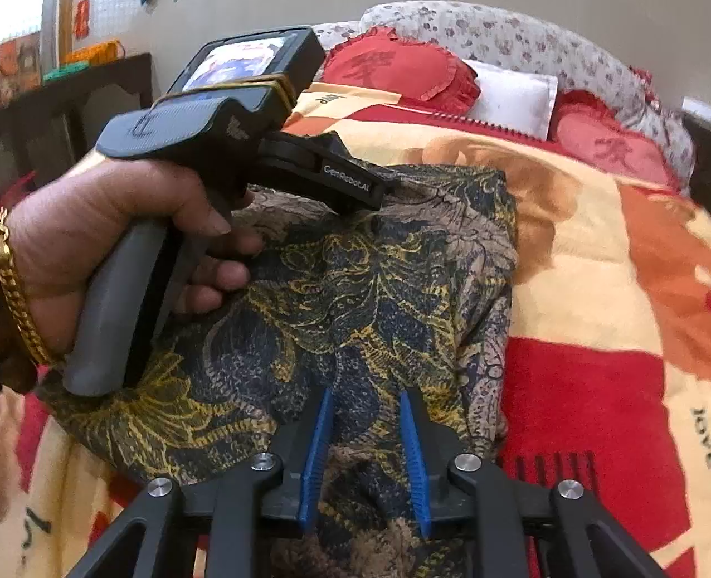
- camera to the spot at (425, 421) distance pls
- 3.8 in
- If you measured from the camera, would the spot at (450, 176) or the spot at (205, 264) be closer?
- the spot at (205, 264)
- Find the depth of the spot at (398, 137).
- 12.0 in
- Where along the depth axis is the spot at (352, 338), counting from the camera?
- 5.1 in
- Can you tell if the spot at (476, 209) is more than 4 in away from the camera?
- yes
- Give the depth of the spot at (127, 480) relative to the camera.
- 4.0 in
